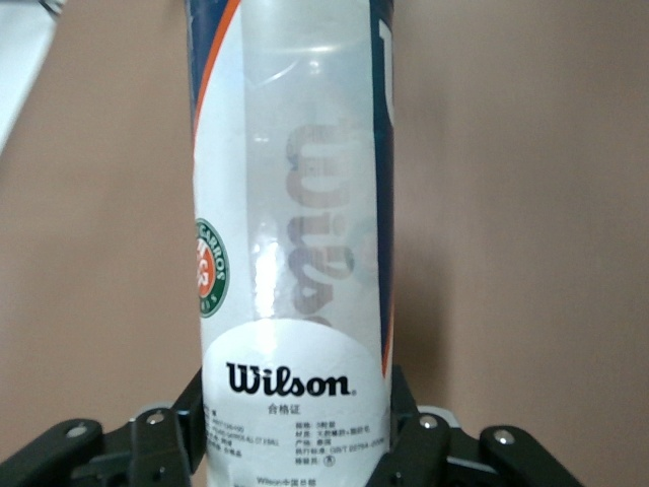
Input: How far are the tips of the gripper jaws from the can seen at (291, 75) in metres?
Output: 0.124 m
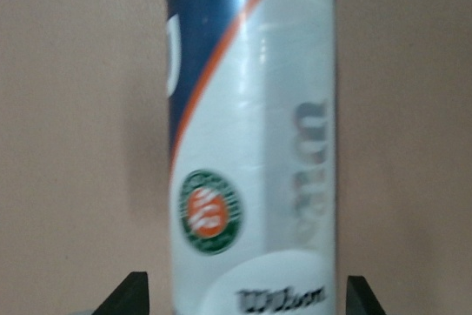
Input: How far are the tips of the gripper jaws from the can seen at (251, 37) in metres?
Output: 0.117 m
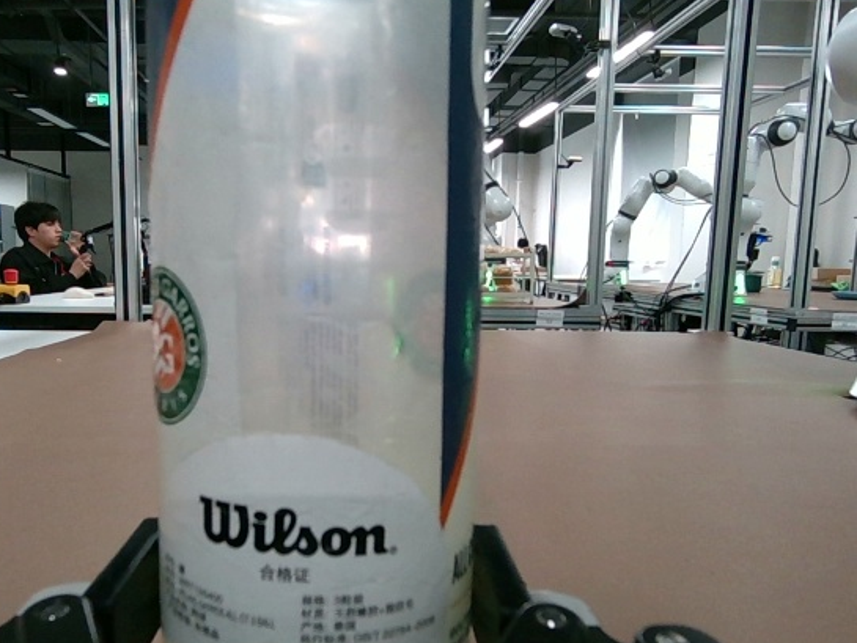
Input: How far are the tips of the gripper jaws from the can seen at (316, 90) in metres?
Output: 0.121 m
